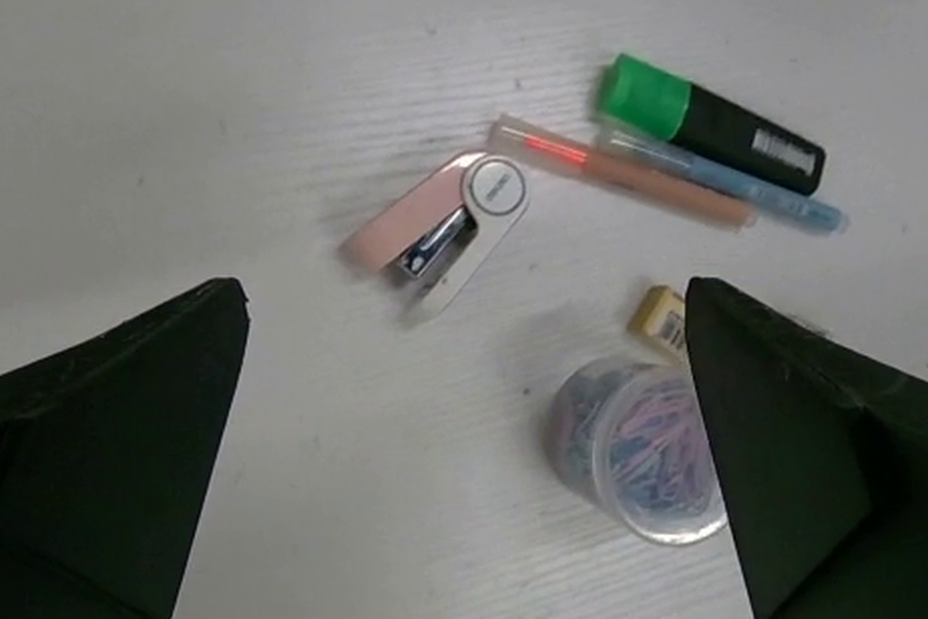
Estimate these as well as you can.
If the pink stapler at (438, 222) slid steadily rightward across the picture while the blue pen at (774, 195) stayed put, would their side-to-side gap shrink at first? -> yes
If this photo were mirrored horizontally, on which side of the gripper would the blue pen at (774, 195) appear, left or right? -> left
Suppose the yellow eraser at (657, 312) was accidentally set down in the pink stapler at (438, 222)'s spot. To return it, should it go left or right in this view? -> right
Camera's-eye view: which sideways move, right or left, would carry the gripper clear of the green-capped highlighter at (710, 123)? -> left
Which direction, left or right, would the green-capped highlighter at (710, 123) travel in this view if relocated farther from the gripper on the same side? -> right
